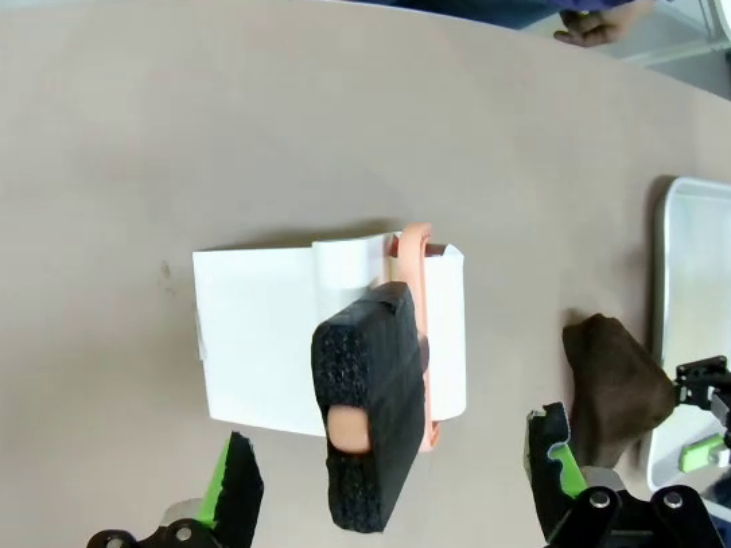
In this picture, how far from the camera is pixel (214, 197)? Answer in centimeters. Number only.
27

dist pixel (214, 197) to pixel (49, 224)? Answer in centimeters. Number only.
10

distance camera the handle at (346, 430)
Answer in centimeters. Number only.
16

Pixel (251, 427) farther than pixel (116, 116) by? Answer in centimeters. Number only.
5

Measure pixel (116, 116) to the handle at (346, 430), straight line. Answer in centimeters. Number only.
21

Estimate the camera's range to pixel (536, 96). Answer in centimeters. Number only.
37

How far away from the viewer does pixel (109, 224) sit? Answer in centimeters. Number only.
25

